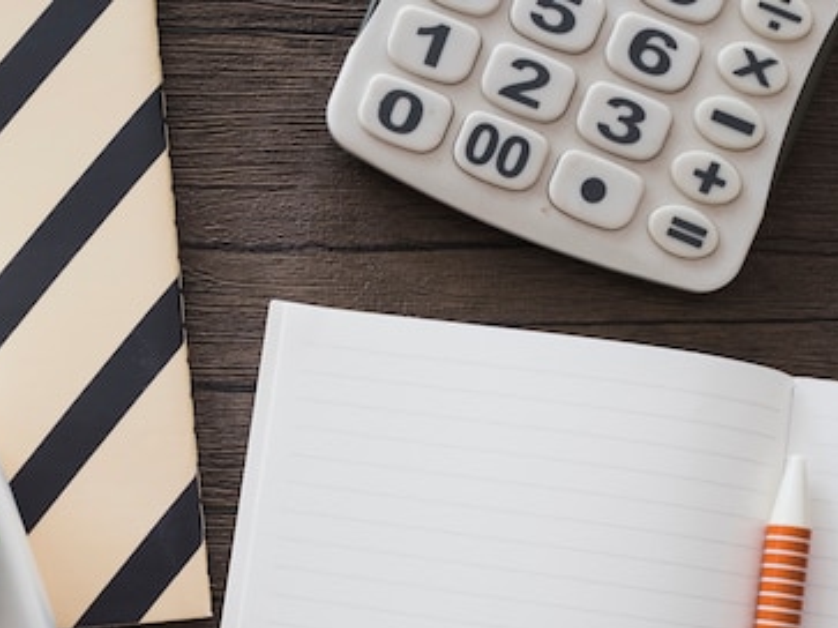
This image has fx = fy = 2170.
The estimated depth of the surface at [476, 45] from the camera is 49.4 cm.
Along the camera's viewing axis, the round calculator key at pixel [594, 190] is 49.5 cm out.
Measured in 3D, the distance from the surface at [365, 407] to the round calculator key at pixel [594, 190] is 7.2 cm.
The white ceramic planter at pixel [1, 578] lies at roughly 44.1 cm from the camera.
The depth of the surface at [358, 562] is 49.6 cm.
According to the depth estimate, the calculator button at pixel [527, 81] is 49.4 cm from the camera.
